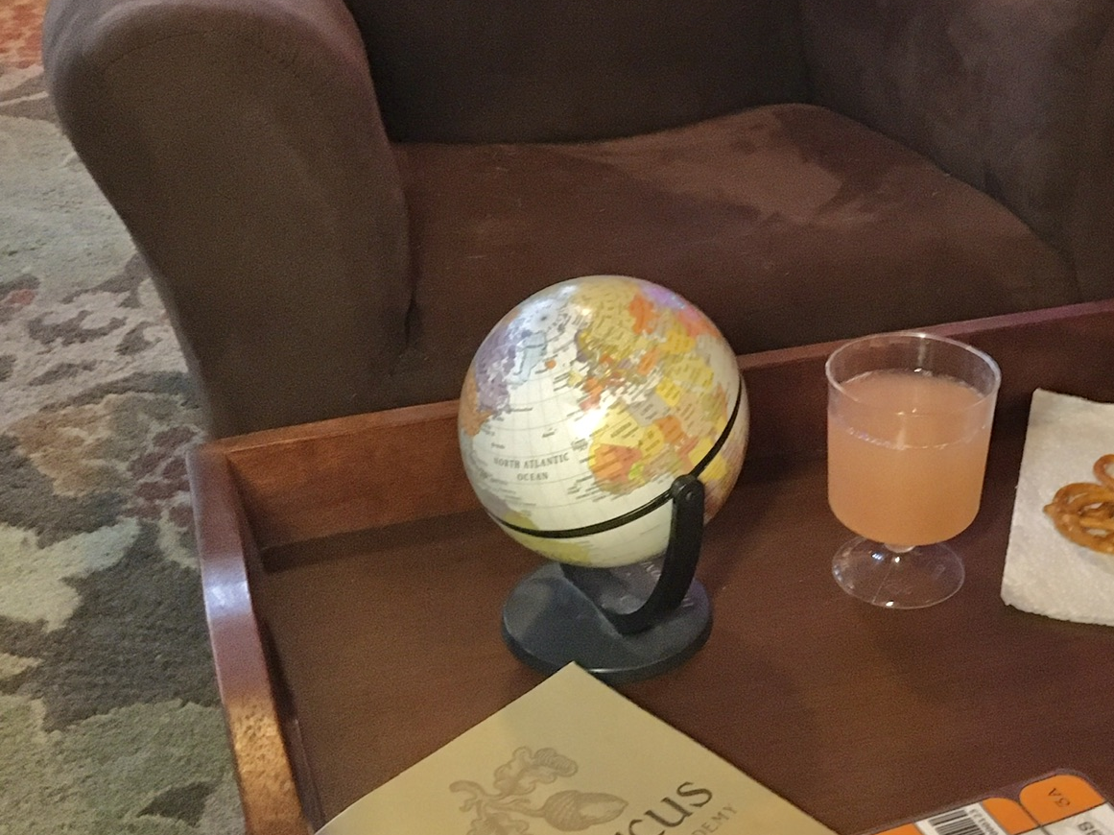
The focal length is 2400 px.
How wide does the hand have to open to take the small desk globe in metres? Reply in plain English.
I'd say 0.086 metres.
How do the chair seat cushion and the small desk globe compare, which is closer to the camera? Reply in plain English.
It's the small desk globe.
Please estimate the real-world length of the small desk globe, taking its longest visible dimension. Report lengths in metres. Reply in plain English.
Around 0.126 metres, longest side.
Checking: how far is the gold passport cover from my camera right now in metres? Reply in plain English.
Roughly 0.709 metres.
